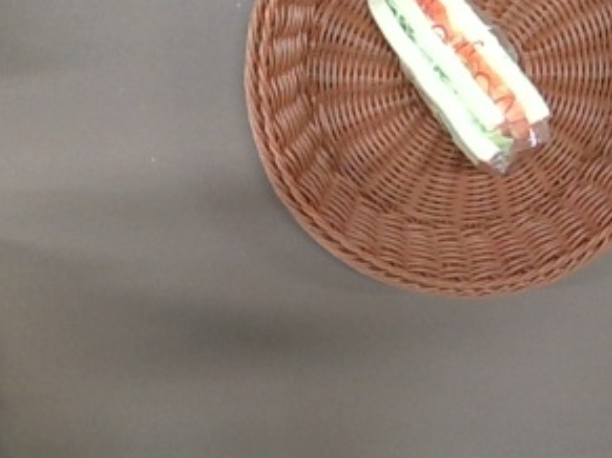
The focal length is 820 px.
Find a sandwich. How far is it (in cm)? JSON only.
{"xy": [459, 59], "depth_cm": 47.5}
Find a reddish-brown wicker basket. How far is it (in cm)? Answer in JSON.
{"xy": [329, 192], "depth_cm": 57.0}
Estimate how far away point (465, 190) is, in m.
0.589
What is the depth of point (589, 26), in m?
0.543
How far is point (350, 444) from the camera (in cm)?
68.3
